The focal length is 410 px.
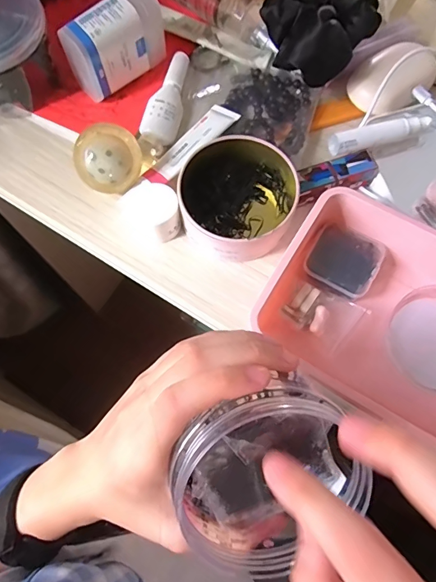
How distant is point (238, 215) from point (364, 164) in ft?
0.375

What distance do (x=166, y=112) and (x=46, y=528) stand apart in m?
0.340

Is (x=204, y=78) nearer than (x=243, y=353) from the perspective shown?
No

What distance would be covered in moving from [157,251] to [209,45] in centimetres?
21.0

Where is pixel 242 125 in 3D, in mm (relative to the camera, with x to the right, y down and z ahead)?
(22, -149, 375)

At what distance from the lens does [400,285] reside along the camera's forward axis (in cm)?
34.6

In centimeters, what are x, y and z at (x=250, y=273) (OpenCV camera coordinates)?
(2.7, -1.4, 33.7)

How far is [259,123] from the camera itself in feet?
1.220

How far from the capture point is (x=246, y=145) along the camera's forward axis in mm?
361

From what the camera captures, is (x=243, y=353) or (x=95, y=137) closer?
(x=243, y=353)

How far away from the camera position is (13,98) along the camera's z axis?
373mm

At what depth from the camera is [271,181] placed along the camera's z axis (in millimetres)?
370

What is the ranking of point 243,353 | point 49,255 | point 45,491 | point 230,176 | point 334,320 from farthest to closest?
point 49,255
point 230,176
point 334,320
point 45,491
point 243,353

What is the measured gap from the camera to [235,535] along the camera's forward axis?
193 millimetres

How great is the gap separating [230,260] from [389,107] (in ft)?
0.672

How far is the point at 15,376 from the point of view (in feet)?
3.421

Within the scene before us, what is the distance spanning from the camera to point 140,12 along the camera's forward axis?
1.160ft

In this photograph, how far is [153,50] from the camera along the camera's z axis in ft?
1.270

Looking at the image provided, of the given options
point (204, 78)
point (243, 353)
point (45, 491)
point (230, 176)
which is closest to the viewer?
point (243, 353)

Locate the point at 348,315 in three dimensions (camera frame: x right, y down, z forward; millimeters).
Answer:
(103, 20, 322)

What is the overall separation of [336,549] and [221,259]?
24.6cm

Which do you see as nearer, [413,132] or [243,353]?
[243,353]

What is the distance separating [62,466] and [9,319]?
0.766 metres
